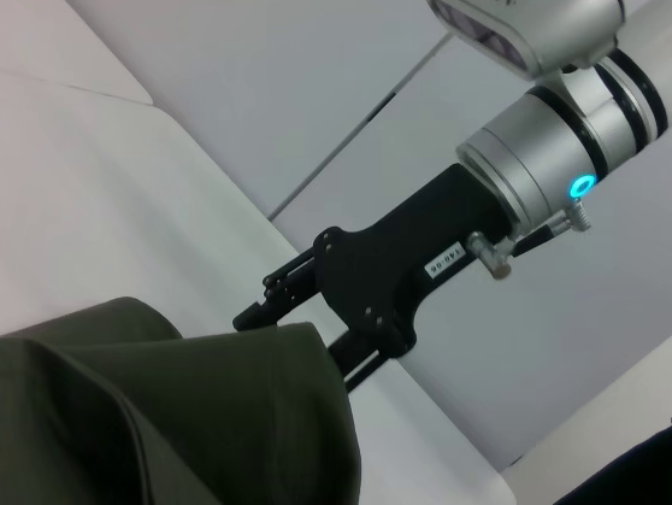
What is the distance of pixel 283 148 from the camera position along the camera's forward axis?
81.7cm

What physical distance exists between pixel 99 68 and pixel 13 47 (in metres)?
0.139

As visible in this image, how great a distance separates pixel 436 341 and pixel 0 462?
572 millimetres

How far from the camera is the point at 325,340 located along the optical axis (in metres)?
0.686

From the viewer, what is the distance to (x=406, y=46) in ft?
2.524

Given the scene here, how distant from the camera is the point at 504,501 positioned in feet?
2.389

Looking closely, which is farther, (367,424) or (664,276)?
(664,276)

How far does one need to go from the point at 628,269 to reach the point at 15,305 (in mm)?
589

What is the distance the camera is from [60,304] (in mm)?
404

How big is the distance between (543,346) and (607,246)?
0.401 ft

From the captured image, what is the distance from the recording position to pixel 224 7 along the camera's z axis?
81.5 cm

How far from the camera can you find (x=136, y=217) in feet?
1.848

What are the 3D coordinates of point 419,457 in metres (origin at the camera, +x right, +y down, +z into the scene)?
(0.073, 0.180, 0.643)

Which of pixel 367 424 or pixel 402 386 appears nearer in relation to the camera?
pixel 367 424

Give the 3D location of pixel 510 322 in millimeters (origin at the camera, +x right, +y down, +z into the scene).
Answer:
(185, 74, 780)

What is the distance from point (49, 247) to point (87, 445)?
16.8cm

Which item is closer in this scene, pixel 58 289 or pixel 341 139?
pixel 58 289

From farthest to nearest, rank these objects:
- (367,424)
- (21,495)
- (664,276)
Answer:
(664,276) → (367,424) → (21,495)

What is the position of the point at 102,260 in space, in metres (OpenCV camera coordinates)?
(-0.150, 0.005, 0.473)

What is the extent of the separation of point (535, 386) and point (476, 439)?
0.088 metres

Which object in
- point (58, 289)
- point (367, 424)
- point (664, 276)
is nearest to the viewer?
point (58, 289)

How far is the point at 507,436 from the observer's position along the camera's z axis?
2.615 feet

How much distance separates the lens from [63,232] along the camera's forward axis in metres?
0.463
